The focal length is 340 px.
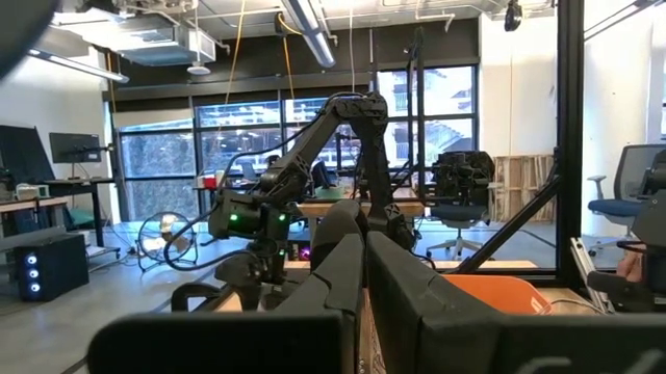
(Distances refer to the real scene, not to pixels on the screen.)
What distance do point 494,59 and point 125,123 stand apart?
535.5cm

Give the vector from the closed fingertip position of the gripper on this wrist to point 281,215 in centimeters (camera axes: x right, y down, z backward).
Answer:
(-10.0, 2.3, -45.8)

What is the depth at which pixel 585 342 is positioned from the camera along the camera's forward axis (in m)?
0.04

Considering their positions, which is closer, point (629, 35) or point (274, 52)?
point (629, 35)

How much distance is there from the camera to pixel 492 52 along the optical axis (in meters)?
4.26

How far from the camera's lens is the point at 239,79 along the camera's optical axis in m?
4.83

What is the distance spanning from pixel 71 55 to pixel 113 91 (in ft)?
3.35

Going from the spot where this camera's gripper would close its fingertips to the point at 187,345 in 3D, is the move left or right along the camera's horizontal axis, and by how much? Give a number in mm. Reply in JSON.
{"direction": "left", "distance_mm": 26}

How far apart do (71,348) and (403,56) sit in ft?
14.63

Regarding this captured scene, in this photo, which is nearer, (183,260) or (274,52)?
(183,260)

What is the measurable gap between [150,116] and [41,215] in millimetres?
2351

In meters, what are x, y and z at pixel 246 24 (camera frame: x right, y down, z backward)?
(-1.183, -2.209, -4.452)

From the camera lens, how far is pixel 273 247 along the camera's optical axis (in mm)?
555

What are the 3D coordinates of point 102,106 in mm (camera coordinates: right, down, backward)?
(-3379, -1220, -4846)

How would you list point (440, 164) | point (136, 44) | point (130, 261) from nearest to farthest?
point (440, 164) < point (130, 261) < point (136, 44)

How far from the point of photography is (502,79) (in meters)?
4.24

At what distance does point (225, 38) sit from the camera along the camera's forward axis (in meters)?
4.82

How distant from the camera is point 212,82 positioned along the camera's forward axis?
192.82 inches

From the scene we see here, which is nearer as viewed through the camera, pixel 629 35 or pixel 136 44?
pixel 629 35

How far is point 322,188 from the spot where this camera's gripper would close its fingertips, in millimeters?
2650

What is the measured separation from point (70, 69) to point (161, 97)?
1.11 metres

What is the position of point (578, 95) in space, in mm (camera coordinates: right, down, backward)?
(484, -190, -664)

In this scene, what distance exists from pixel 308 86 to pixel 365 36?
40.10 inches

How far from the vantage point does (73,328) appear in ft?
7.71

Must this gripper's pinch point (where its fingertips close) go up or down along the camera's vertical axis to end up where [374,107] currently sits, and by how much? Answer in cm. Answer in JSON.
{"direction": "up", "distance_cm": 18.7}

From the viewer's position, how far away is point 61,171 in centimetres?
351.1

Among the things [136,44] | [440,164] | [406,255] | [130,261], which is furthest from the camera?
[136,44]
